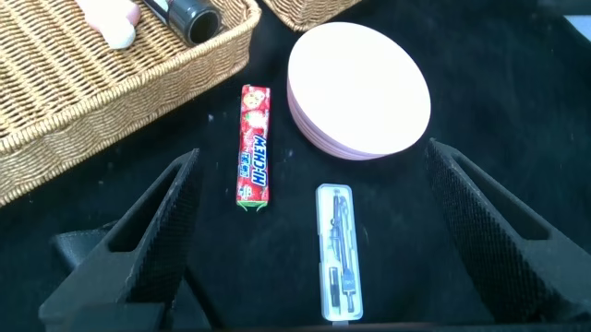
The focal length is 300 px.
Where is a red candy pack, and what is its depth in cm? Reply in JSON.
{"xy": [255, 107], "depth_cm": 30.3}
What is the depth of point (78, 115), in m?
0.210
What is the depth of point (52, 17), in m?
0.291
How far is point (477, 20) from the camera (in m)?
0.495
